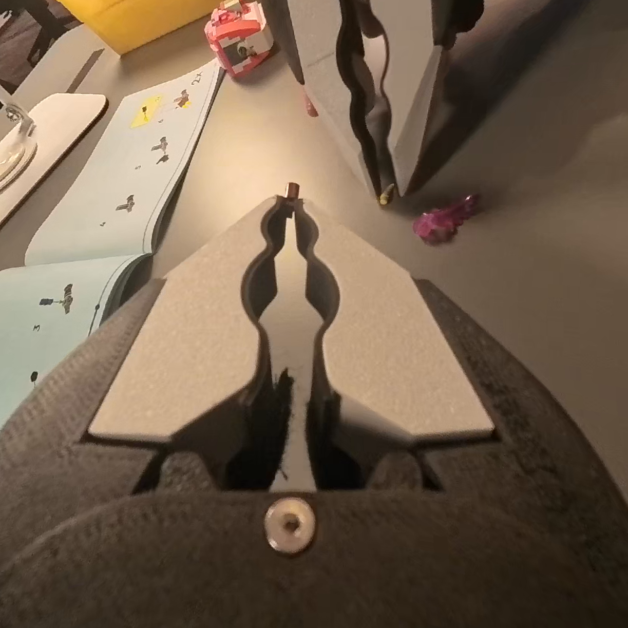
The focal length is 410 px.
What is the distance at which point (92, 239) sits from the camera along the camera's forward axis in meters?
0.272

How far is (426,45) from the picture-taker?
15.3 centimetres

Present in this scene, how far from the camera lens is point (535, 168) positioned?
0.174 m

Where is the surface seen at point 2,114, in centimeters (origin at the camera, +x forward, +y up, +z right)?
(50.2, 27.4, -42.5)

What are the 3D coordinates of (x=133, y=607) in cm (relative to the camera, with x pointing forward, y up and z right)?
(4.9, -3.0, -1.9)

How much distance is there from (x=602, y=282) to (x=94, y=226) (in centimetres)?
29.0

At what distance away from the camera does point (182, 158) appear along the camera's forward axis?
0.920 feet

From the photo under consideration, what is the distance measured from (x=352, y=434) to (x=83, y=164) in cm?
37.4

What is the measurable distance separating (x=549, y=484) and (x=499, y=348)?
0.083 feet

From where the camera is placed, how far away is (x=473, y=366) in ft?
0.262

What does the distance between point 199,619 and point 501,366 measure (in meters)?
0.060

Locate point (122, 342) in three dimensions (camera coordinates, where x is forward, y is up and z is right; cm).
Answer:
(8.0, -0.4, -3.7)

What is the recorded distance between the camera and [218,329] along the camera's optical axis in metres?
0.084

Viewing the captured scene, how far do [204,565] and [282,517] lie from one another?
0.010m

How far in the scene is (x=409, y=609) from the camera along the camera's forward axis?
0.166 ft

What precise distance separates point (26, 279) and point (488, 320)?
0.270 metres

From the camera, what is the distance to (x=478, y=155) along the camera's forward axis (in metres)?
0.188

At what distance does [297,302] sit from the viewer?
0.193 metres
